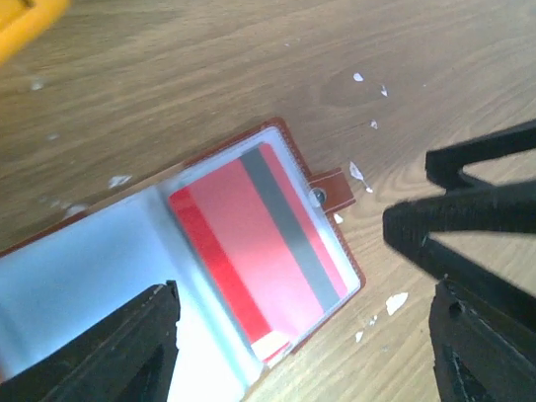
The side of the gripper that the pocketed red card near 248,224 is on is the left.
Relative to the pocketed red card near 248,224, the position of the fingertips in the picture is lower.
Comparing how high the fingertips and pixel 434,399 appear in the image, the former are higher.
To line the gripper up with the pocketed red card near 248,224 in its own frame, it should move 0.024 meters to the left and 0.026 meters down.
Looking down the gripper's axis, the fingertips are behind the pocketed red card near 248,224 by 0.075 meters.
